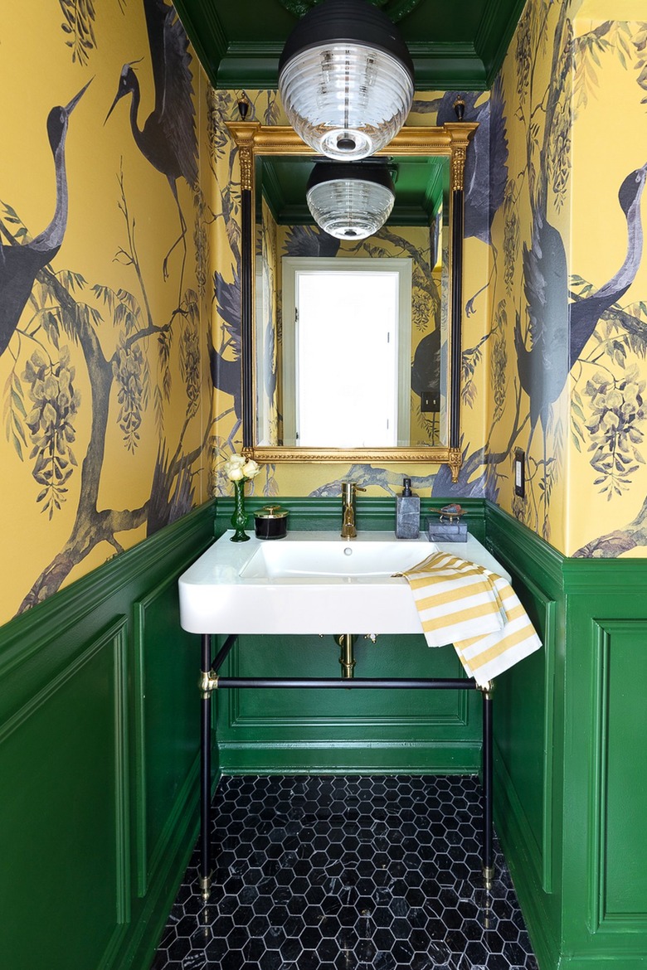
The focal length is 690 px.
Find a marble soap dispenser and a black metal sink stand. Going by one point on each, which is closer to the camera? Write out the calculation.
Marble soap dispenser: pixel (407, 513), depth ≈ 203.0 cm
Black metal sink stand: pixel (327, 683), depth ≈ 172.9 cm
Depths: 172.9 < 203.0
Closer: black metal sink stand
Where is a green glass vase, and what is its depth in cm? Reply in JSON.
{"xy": [239, 513], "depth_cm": 203.9}
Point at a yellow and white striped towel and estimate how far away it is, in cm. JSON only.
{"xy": [471, 614], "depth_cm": 157.2}
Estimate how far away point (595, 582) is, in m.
1.456
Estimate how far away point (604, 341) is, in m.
1.431
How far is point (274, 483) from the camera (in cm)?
218.2
